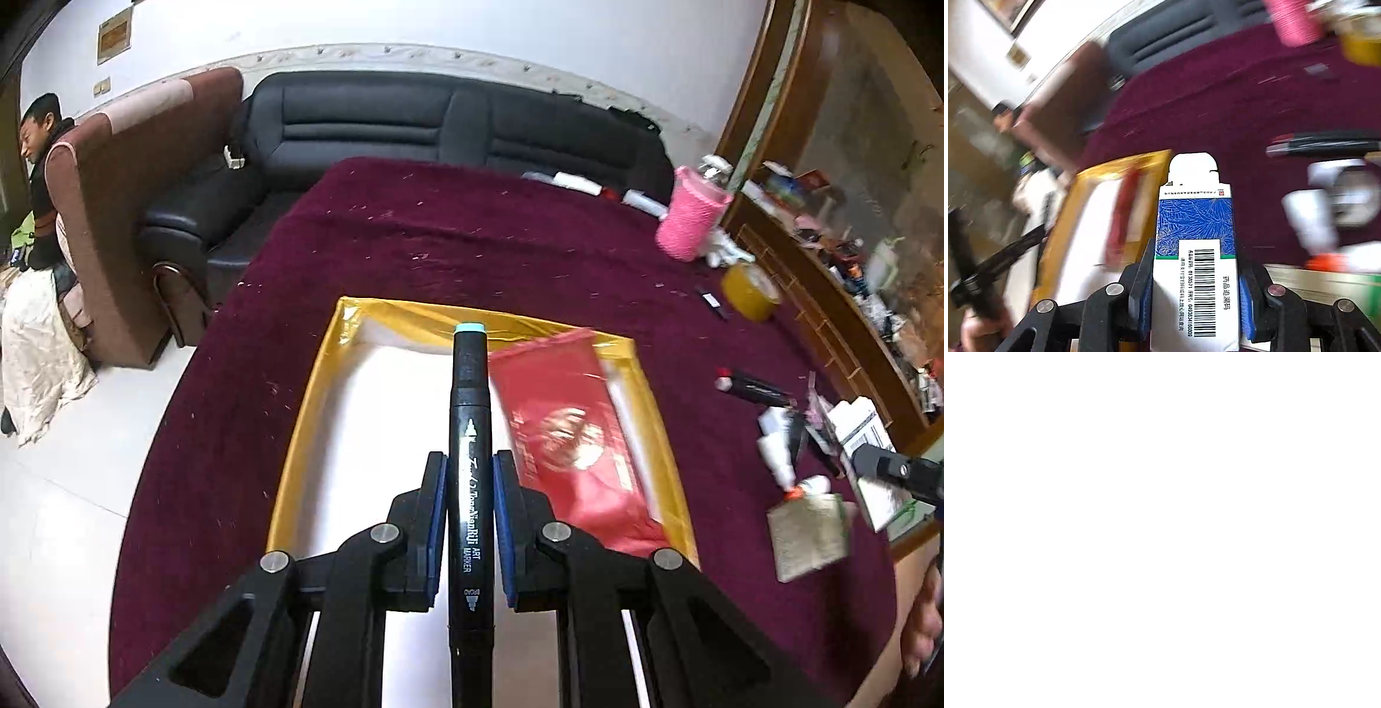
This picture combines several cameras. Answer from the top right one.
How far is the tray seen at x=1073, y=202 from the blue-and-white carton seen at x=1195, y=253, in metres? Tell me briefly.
About 0.415 m, straight-line.
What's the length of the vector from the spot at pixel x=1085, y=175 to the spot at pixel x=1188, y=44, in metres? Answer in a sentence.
That's roughly 1.205 m.
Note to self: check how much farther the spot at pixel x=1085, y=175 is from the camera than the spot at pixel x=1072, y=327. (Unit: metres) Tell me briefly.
Roughly 0.402 m farther from the camera.
